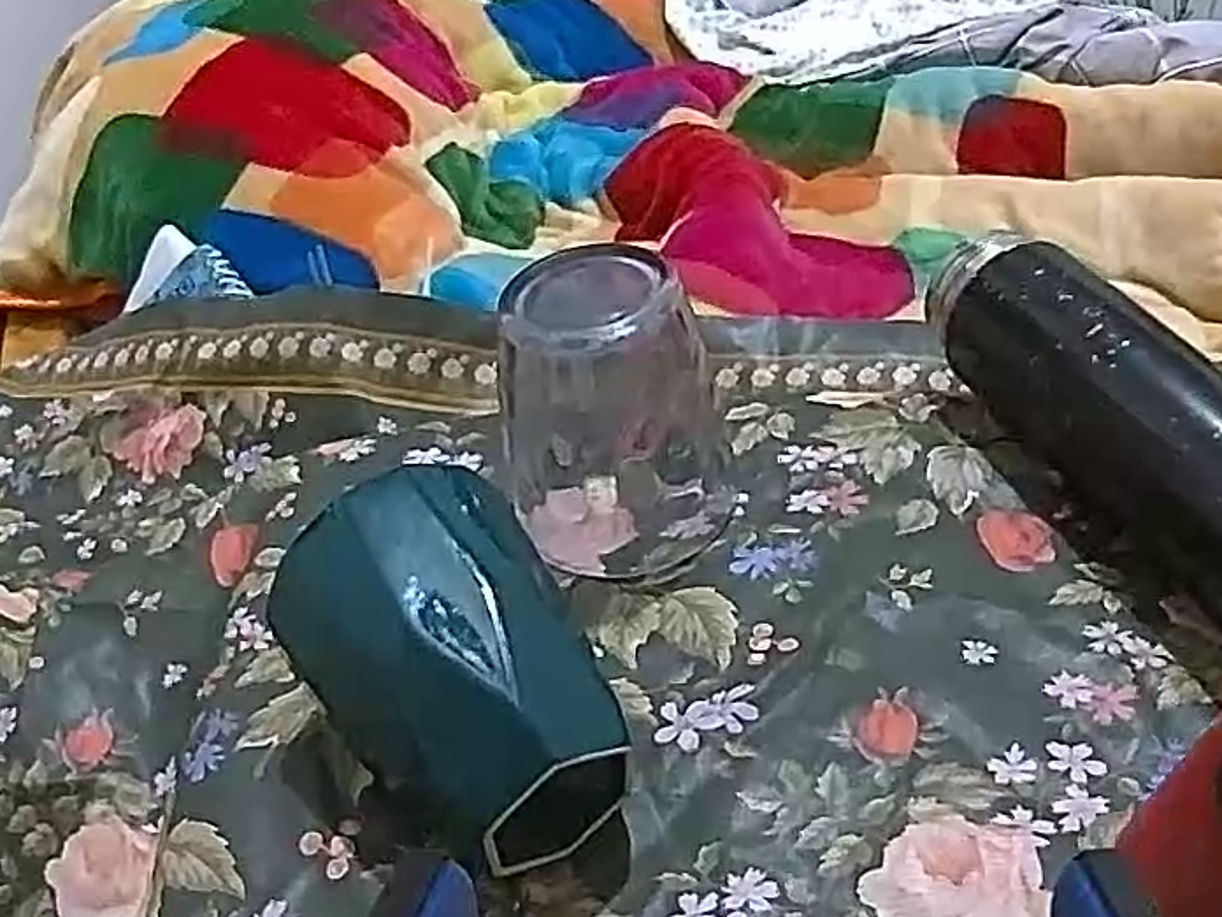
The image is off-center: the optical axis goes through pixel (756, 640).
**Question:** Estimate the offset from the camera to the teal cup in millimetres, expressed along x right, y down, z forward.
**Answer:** (-68, 18, 229)

